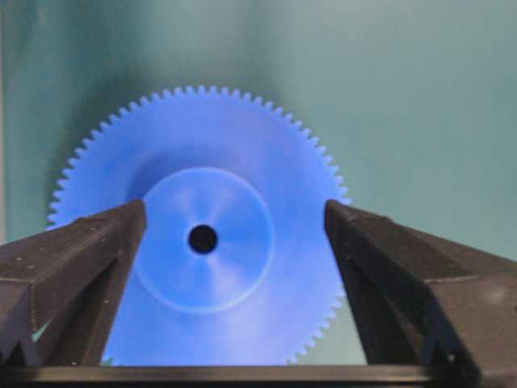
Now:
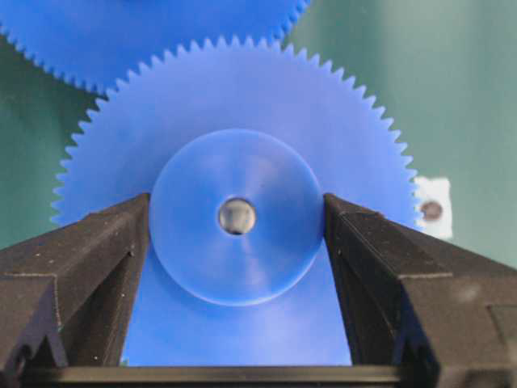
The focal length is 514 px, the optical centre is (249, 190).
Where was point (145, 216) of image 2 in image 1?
moved
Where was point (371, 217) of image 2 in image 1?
on the gripper
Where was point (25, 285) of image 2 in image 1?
on the gripper
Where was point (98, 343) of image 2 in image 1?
on the gripper
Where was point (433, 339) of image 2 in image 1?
on the gripper
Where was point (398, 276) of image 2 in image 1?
on the gripper
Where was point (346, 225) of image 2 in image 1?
on the gripper
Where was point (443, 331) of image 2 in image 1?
on the gripper
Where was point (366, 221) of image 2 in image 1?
on the gripper
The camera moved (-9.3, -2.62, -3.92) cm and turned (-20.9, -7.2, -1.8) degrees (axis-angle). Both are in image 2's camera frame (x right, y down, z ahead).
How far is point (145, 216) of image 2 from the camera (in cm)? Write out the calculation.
Match in image 1: it moved, so can't triangulate
Estimated depth ~ 14.6 cm
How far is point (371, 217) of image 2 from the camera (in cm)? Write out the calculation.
Match in image 1: it moves with the camera, so can't triangulate
Estimated depth ~ 12.5 cm
